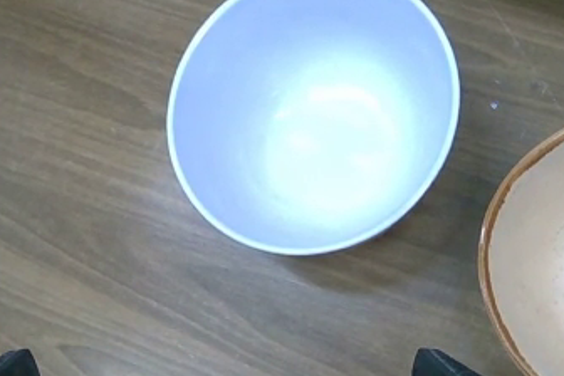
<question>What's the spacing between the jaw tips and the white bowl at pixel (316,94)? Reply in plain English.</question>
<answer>7.6 inches, roughly.</answer>
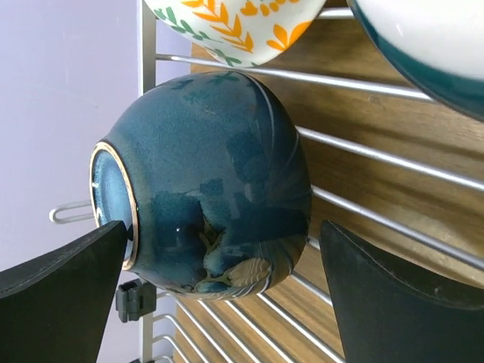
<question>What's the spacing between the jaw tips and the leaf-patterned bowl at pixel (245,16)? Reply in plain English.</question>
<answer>3.4 inches, roughly.</answer>
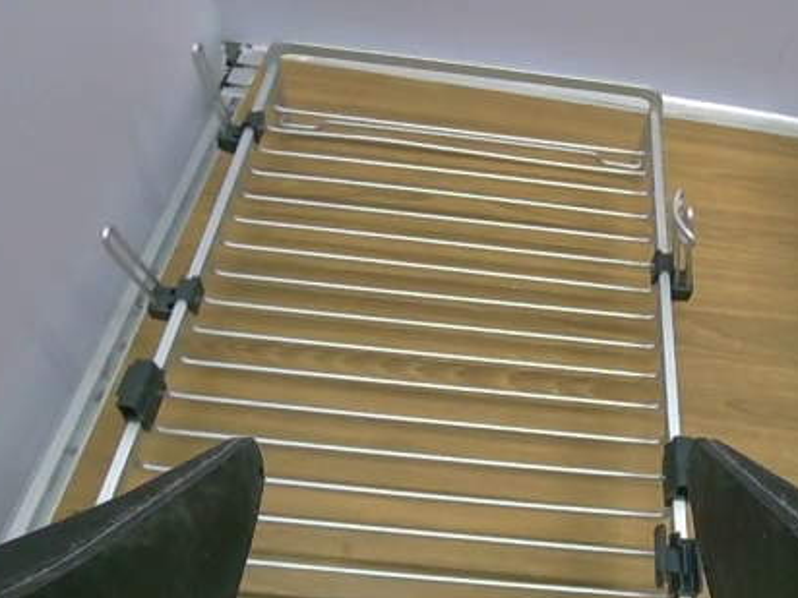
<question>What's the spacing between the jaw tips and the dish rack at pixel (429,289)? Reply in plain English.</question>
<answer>16.6 inches, roughly.</answer>
